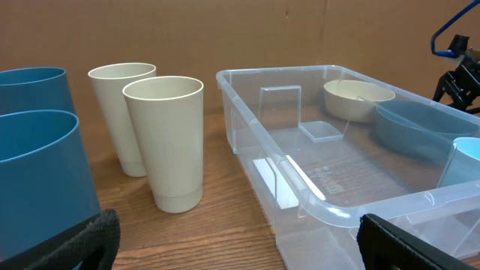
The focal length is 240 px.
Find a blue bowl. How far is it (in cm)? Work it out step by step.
Position in the image: (417, 130)
Edge pixels: (414, 156), (431, 106)
Apparent span = sqrt((431 - 414)**2 + (156 - 106)**2) = 53 px
True span ~ 7.8 cm
Depth = focal length * true span / apparent span = 240 * 7.8 / 53 = 35.3 cm
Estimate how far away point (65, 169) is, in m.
0.18
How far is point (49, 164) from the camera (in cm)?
16.4
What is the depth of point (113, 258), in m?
0.09
